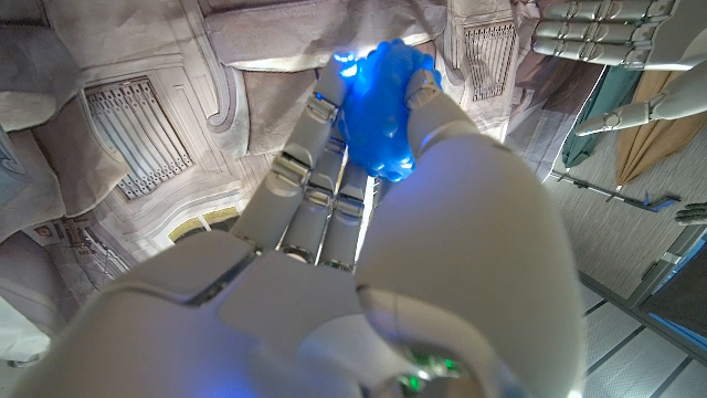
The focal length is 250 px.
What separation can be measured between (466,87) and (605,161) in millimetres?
1491

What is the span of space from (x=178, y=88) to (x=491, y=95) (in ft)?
2.642

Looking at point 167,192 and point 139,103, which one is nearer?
point 139,103

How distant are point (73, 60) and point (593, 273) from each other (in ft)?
8.265

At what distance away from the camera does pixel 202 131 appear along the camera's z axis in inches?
20.15

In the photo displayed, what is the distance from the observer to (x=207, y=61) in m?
0.439

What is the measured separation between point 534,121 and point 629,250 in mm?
1291

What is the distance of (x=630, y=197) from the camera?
58.12 inches

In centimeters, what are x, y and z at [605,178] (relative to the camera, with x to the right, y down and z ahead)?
(156.3, -17.0, 155.6)

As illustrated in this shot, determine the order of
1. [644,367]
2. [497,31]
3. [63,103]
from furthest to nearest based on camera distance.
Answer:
[644,367]
[497,31]
[63,103]

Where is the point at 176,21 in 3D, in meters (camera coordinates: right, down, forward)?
(-0.293, -0.278, 0.399)

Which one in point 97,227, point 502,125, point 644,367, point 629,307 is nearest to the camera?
point 97,227

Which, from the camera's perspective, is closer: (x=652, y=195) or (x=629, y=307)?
(x=652, y=195)

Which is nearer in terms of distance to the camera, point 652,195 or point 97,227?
point 97,227

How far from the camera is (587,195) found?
165.1cm

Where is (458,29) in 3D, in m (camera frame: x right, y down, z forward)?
(0.266, -0.433, 0.649)

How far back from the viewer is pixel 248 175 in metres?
0.595

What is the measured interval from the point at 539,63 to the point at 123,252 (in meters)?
1.274

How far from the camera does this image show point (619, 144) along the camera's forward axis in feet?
4.834

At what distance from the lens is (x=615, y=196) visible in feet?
5.004

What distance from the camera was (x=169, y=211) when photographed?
554 mm

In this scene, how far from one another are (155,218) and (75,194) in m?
0.125

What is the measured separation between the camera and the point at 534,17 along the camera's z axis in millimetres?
725
